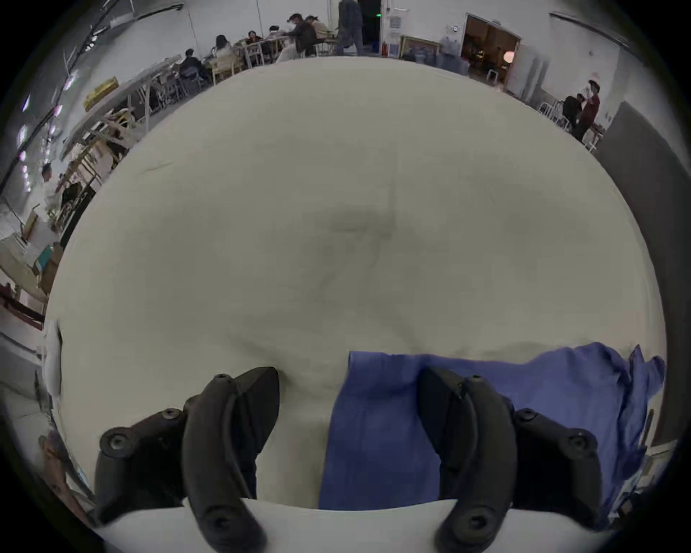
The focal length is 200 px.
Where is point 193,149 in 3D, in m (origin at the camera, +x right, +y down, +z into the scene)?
(-0.228, -0.191, 0.210)

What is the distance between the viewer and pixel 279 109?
220 millimetres

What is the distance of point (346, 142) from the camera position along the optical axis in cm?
20.4

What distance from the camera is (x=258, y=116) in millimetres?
217

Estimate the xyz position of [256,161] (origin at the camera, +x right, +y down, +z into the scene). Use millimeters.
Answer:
(-103, -134, 197)

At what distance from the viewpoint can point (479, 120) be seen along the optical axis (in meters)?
0.222

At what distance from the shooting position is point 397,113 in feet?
0.705

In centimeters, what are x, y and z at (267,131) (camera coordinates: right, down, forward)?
(-10.0, -18.6, 20.6)

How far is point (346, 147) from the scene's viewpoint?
203 millimetres

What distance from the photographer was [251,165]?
0.197 meters

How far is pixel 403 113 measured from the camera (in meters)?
0.215

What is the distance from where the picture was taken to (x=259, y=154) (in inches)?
7.81
